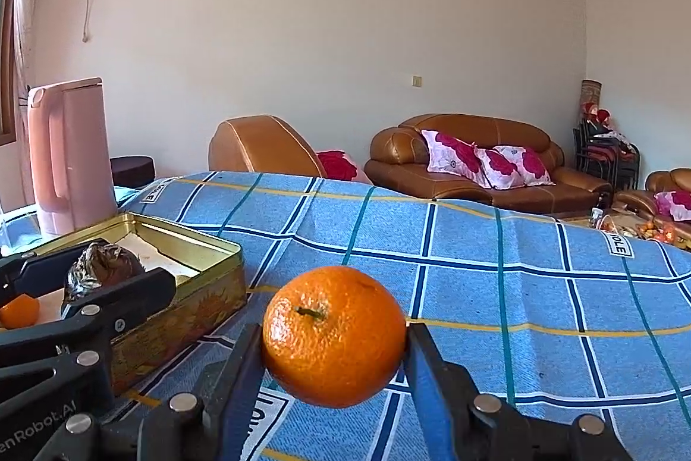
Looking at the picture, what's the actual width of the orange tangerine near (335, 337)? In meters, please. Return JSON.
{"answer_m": 0.043}

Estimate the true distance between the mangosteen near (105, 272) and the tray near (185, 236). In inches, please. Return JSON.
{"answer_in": 8.9}

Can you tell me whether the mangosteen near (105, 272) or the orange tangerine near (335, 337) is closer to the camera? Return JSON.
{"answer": "orange tangerine"}

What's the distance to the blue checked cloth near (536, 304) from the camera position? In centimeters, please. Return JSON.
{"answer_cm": 29.1}

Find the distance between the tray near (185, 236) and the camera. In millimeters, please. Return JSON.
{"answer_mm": 350}

